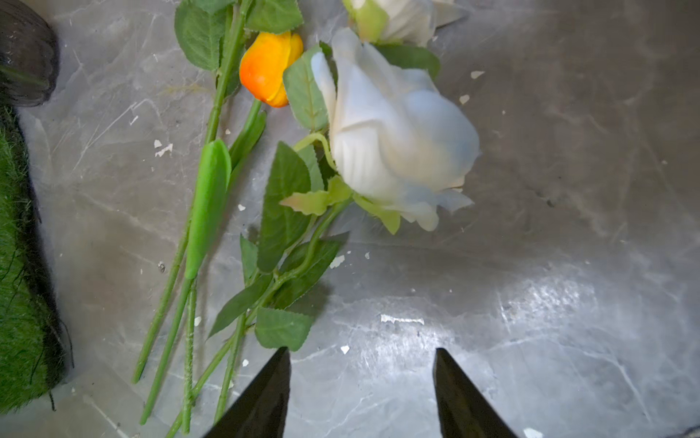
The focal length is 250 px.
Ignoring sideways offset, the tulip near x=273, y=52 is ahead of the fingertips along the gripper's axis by 0.110 metres.
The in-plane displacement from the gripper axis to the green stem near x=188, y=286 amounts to 0.142 metres left and 0.049 metres down.
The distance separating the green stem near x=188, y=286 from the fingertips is 0.178 metres.
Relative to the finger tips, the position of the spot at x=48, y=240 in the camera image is higher.
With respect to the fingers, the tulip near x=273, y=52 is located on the left.
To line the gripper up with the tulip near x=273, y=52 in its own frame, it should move 0.052 metres left and 0.106 metres up.
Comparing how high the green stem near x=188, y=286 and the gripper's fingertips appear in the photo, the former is higher.
